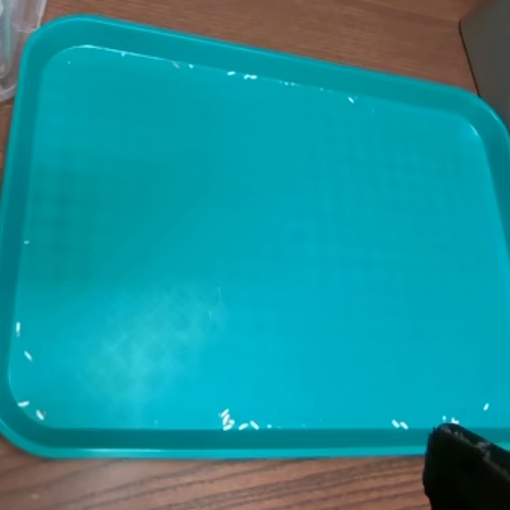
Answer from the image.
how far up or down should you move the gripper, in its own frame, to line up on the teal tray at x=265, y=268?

Move 0.078m down.

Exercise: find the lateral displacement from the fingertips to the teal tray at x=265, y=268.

Roughly 0.049m right for the teal tray.

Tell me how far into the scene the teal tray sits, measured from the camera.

It's roughly 0.343m from the lens.

